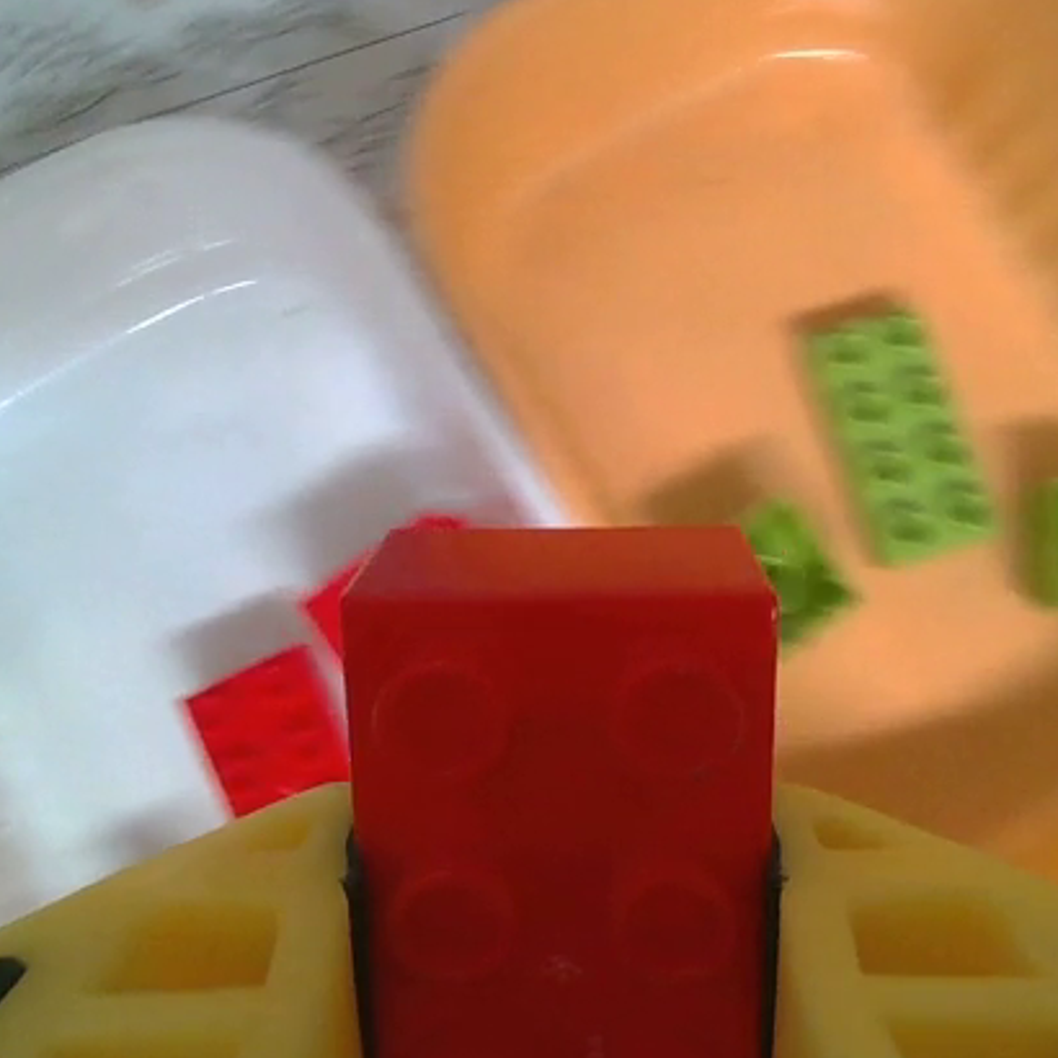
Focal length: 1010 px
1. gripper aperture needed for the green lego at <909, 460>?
About 30 millimetres.
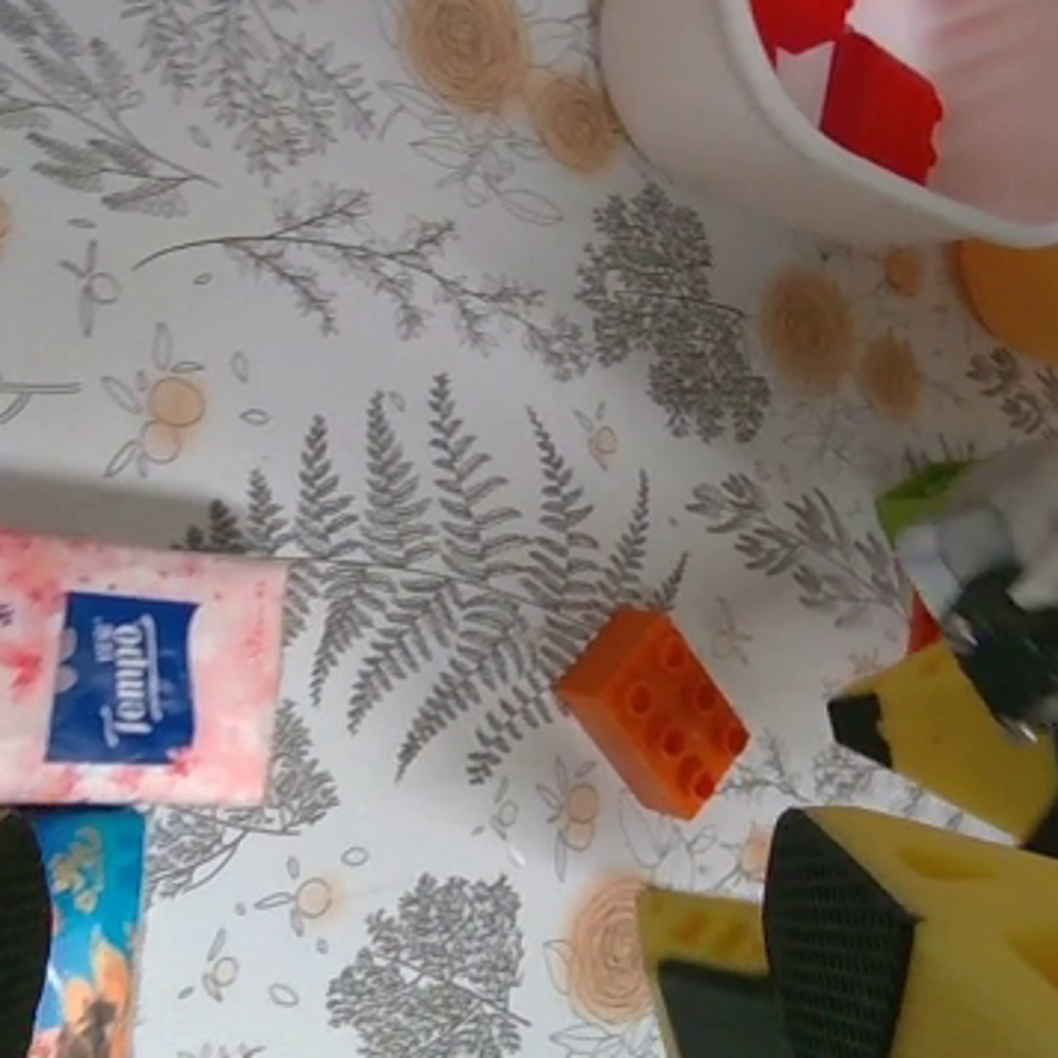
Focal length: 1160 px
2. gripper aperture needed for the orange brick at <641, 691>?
About 35 millimetres.
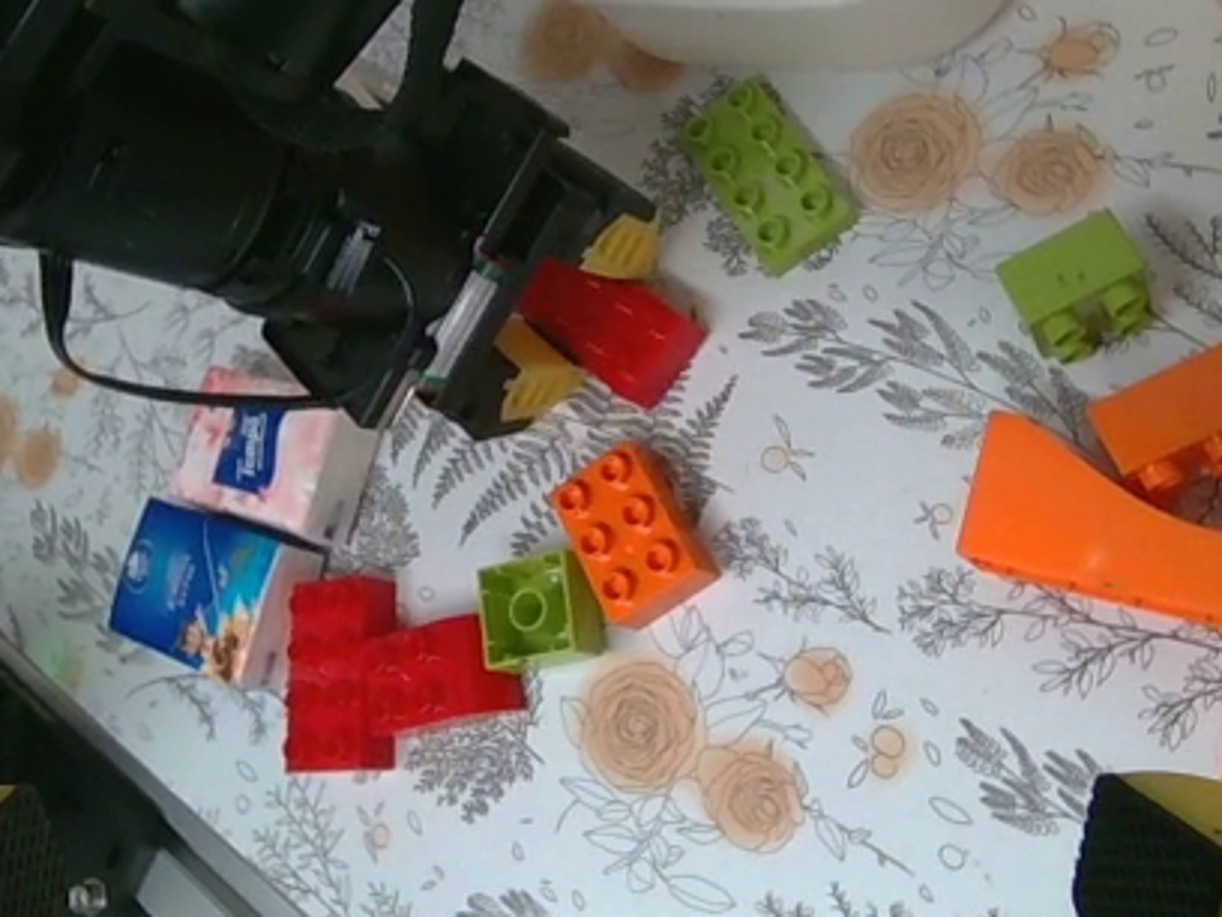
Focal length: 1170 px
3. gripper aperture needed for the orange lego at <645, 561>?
About 33 millimetres.
